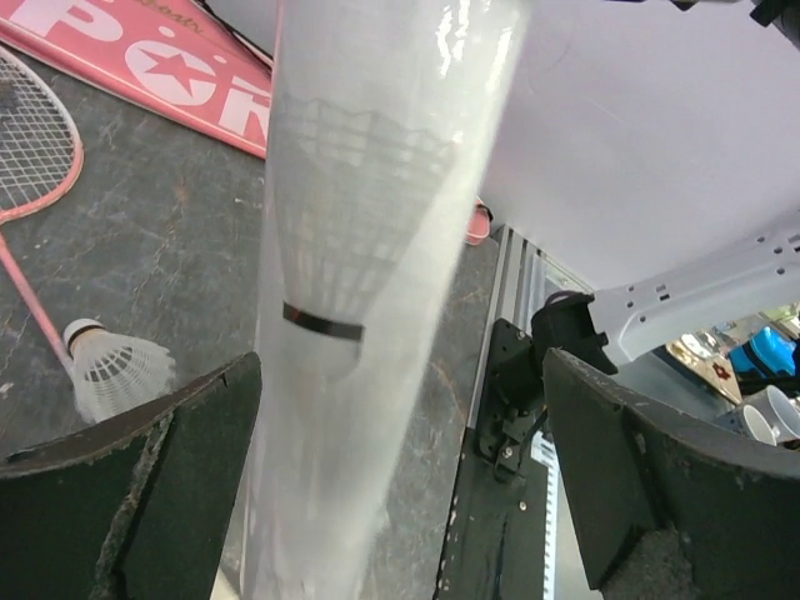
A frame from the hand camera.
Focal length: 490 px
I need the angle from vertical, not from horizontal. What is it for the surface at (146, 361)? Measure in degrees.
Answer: 90 deg.
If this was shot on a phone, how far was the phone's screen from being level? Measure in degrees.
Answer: 47 deg.
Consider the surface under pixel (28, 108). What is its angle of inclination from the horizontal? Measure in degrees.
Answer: 1 deg.
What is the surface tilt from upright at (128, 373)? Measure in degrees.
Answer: 89 deg.
